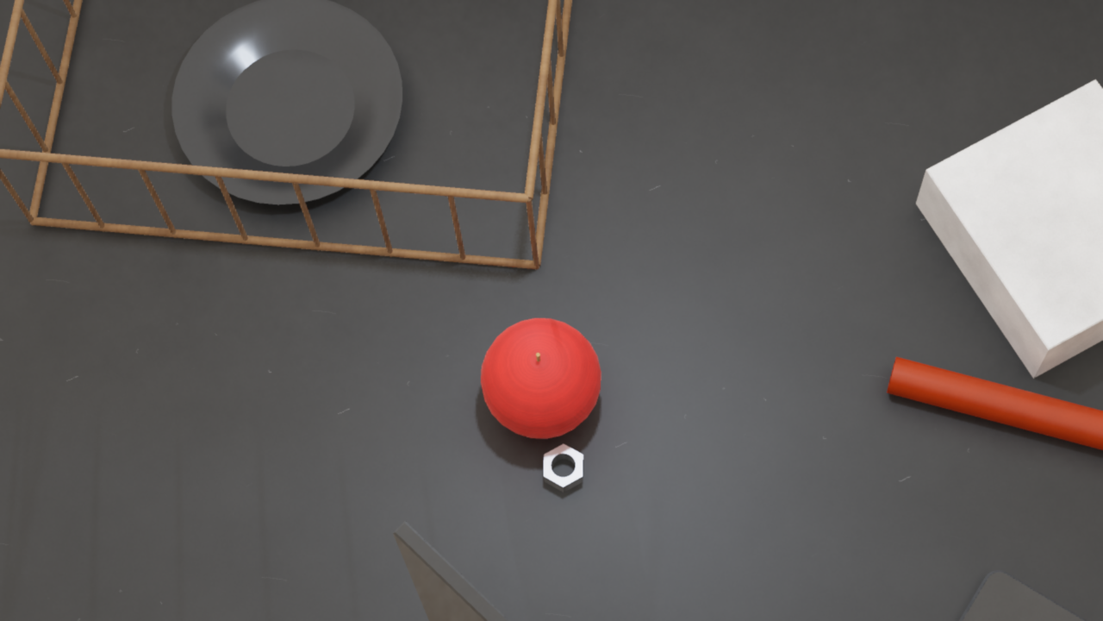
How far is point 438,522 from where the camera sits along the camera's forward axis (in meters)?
1.425

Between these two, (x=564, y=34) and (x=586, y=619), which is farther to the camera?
(x=564, y=34)

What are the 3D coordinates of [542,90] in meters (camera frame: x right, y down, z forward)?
(-0.006, -0.143, 1.401)

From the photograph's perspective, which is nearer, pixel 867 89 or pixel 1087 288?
pixel 1087 288

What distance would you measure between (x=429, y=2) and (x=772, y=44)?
0.250 metres

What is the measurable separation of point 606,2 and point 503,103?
10.8 cm

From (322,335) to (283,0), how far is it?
0.253 m

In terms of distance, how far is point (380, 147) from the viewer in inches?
59.17

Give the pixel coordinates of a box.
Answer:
(1031, 226)

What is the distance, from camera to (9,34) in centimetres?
143.0

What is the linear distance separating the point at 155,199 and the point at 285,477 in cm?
20.5

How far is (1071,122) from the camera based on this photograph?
4.746 ft

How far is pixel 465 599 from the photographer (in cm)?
97.2

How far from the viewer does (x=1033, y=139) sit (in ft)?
4.735

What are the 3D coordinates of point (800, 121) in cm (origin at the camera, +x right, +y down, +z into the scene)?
(17.6, -13.3, 151.8)

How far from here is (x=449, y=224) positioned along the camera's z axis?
1500mm

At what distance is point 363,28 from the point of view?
1538 millimetres
